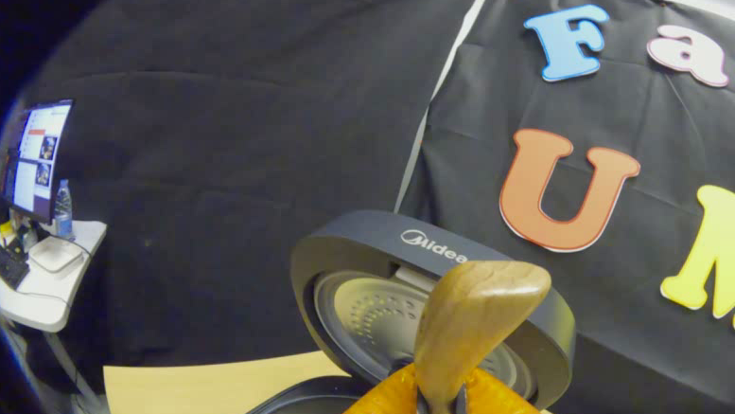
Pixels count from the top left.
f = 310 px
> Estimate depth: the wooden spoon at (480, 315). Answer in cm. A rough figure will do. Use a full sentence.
Relative to the camera, the wooden spoon at (480, 315) sits at a depth of 8 centimetres.
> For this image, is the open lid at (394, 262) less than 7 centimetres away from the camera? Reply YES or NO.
NO
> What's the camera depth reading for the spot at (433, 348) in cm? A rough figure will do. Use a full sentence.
Relative to the camera, the spot at (433, 348) sits at a depth of 9 centimetres.
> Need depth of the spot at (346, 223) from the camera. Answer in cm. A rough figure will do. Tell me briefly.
The depth at the spot at (346, 223) is 18 centimetres.
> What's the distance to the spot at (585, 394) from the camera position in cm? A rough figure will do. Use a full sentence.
The spot at (585, 394) appears at a camera distance of 42 centimetres.
